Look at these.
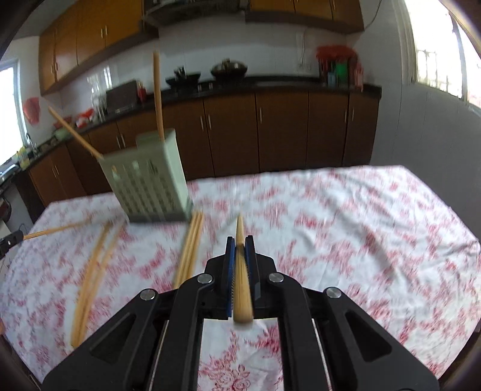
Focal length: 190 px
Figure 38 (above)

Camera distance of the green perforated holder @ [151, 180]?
Approximately 0.26 m

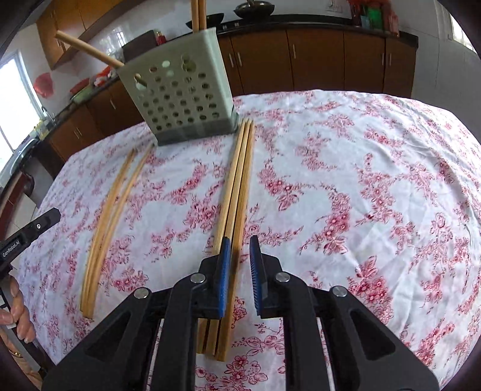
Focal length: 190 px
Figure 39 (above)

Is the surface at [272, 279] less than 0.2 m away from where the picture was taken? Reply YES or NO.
YES

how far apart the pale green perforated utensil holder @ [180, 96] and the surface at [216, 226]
Approximately 0.16 m

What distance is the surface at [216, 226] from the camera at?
Approximately 0.16 m

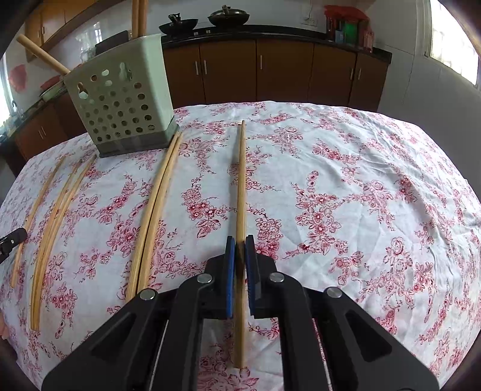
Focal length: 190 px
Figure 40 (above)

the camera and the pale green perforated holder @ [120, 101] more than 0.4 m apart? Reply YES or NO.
NO

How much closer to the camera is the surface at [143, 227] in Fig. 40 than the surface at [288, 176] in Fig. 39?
0.04 m

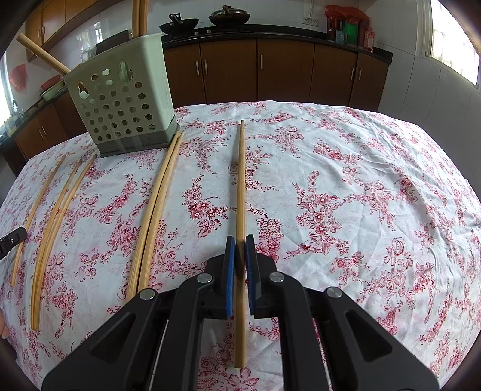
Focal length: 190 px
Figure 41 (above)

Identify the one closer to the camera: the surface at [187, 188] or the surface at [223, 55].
The surface at [187, 188]

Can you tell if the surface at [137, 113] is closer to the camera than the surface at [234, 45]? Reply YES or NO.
YES

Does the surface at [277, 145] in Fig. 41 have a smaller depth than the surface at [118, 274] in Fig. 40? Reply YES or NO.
NO

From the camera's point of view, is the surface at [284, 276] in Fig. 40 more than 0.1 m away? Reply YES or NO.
NO

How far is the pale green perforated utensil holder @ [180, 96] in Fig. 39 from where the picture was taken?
Approximately 0.20 m

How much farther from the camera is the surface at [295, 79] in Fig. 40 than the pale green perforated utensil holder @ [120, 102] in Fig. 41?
0.96 m

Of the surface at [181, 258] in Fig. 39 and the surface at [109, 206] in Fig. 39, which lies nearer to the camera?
The surface at [181, 258] in Fig. 39

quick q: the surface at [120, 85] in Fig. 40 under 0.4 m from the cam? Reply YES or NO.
YES

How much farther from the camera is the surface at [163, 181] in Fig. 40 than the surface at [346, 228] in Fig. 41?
0.04 m

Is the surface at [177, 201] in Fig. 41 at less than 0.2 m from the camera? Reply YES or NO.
YES

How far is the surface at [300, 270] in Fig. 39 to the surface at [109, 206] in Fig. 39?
Approximately 0.23 m

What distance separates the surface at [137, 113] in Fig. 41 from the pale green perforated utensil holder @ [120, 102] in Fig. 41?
Approximately 0.03 m

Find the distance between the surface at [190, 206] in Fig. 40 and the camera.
Approximately 0.16 m

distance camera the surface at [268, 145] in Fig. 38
Approximately 1.42 m

